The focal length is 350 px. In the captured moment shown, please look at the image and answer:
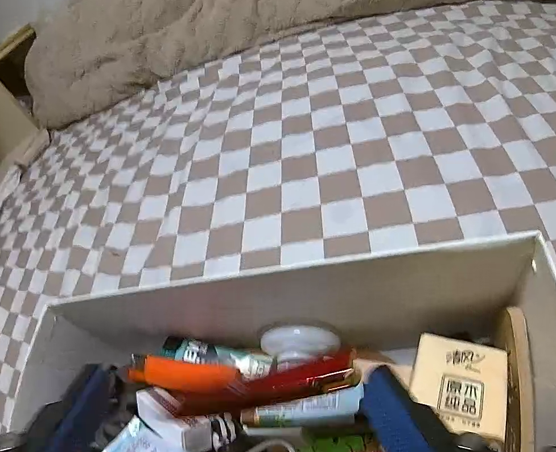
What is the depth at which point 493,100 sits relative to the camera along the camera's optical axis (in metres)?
0.339

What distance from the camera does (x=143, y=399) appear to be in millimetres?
195

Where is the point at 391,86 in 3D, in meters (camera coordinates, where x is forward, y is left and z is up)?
(0.409, -0.146, 0.180)

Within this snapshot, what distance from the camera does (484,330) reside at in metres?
0.182

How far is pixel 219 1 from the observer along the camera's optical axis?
619mm

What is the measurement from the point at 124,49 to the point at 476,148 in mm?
698

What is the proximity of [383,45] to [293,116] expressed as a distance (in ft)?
0.715

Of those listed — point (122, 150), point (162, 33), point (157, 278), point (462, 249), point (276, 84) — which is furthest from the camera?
point (162, 33)

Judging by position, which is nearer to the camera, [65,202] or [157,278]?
[157,278]

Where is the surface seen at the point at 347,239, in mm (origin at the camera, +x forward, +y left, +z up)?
(298, -60, -11)

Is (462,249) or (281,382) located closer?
(462,249)

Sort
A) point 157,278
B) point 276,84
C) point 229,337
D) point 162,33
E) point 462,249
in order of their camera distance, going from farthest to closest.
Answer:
point 162,33
point 276,84
point 157,278
point 229,337
point 462,249

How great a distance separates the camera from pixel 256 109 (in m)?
0.476

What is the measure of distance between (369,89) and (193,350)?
14.60 inches

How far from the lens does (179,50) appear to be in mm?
659

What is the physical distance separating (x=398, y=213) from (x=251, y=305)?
0.169 m

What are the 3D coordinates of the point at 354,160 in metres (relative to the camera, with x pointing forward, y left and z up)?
(0.350, -0.078, 0.067)

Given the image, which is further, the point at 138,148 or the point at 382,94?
the point at 138,148

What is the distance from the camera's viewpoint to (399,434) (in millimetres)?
75

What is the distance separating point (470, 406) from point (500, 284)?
0.061 meters

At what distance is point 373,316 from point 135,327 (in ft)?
0.523

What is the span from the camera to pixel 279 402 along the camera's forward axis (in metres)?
0.176

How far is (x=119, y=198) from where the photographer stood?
1.539ft
